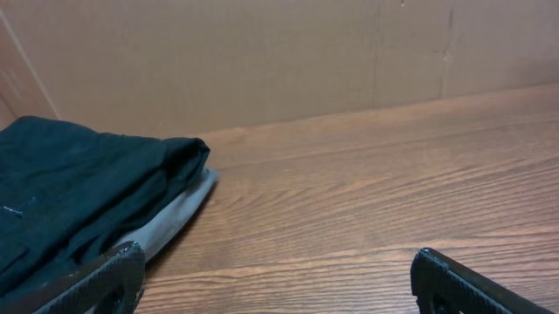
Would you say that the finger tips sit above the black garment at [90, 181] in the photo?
No.

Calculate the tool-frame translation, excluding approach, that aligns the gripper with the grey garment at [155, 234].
Aligning the claw with the grey garment at [155, 234] in the gripper's own frame takes 12.7 cm left and 12.4 cm down.

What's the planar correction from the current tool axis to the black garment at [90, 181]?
It's 20.2 cm left and 8.2 cm down in the gripper's frame.

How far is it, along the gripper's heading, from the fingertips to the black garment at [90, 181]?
Still 18.6 cm.

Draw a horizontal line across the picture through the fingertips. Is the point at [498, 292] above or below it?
The point at [498, 292] appears below the fingertips in the picture.

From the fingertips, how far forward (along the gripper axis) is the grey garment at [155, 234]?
The grey garment at [155, 234]: 15.3 cm.

